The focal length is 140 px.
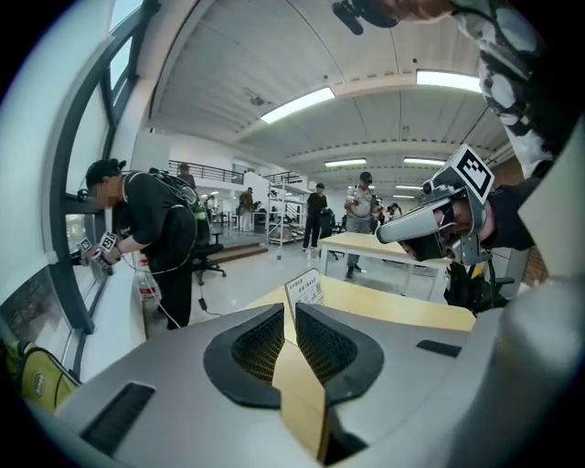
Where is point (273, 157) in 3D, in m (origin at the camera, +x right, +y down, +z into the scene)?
(-0.542, -2.449, 3.859)

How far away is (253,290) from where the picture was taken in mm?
1625

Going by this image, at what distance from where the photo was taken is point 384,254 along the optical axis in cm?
85.9

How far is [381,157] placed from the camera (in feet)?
10.674

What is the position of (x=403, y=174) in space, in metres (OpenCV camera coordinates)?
(4.065, -2.320, 3.962)

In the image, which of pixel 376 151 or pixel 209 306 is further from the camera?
pixel 376 151

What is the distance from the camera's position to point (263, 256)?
294.4 centimetres

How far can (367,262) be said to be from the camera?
2723 mm

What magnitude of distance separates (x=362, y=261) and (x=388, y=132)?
285.4 cm

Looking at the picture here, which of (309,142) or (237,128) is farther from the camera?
(309,142)

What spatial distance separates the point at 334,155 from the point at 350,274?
10.401ft

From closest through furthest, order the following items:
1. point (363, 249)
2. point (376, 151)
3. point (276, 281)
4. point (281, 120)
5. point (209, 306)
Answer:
1. point (363, 249)
2. point (209, 306)
3. point (276, 281)
4. point (281, 120)
5. point (376, 151)

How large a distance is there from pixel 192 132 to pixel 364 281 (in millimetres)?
4176

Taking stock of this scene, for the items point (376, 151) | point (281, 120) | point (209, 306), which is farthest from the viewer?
point (376, 151)

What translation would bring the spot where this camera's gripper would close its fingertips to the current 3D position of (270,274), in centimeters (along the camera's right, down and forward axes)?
(-34.0, 52.0, 198.5)

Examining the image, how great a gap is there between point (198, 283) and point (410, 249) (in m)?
2.067

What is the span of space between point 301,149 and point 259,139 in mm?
1198

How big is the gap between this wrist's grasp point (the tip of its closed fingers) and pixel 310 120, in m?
3.166

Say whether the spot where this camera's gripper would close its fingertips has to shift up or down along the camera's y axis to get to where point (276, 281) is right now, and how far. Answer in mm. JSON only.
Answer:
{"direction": "down", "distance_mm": 566}

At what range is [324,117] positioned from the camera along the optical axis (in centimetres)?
208.3

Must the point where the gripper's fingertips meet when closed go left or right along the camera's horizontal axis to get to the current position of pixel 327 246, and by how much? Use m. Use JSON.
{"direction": "right", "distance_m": 0.284}

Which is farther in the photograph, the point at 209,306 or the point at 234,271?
the point at 234,271

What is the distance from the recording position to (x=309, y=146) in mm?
3313

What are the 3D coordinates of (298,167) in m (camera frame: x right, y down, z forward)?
(0.251, -2.561, 4.724)

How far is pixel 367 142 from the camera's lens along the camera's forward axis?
269.3cm

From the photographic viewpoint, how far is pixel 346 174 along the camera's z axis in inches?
188.88

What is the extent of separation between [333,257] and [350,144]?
2.872m
